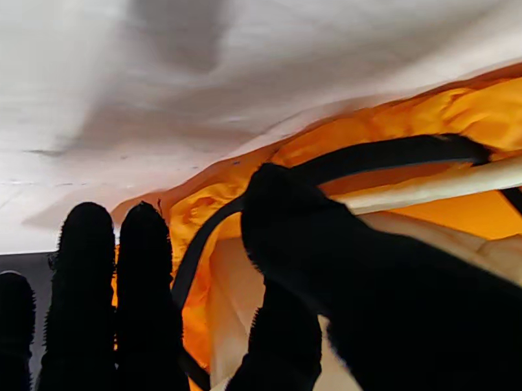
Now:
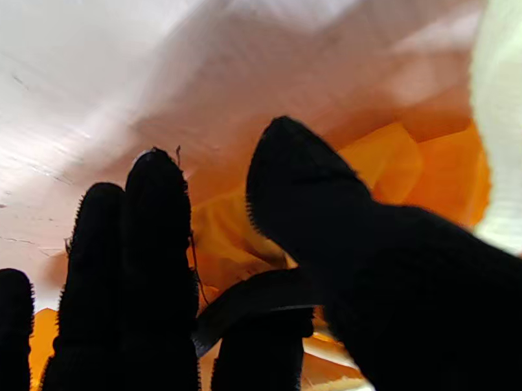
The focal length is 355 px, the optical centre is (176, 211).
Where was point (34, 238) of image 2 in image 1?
[105, 178]
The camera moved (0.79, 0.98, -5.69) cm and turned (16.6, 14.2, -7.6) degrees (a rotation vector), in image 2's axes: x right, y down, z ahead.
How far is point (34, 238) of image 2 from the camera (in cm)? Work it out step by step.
Same point in image 1: (105, 178)
Lens distortion: small
Corrected for the turn = (105, 178) rotated by (-16.6, -14.2, 7.6) degrees = (3, 267)
Shift in x = 3 - 34 = -31 px
Pixels from centre = 3 - 176 = -173 px
Depth = (focal length * move right - pixels from centre * move ahead) / shift = (355 * 0.79 - (-173) * (-5.69)) / (-31) = (280.45 - 984.37) / (-31) = -703.92 / (-31) = 22.7 cm
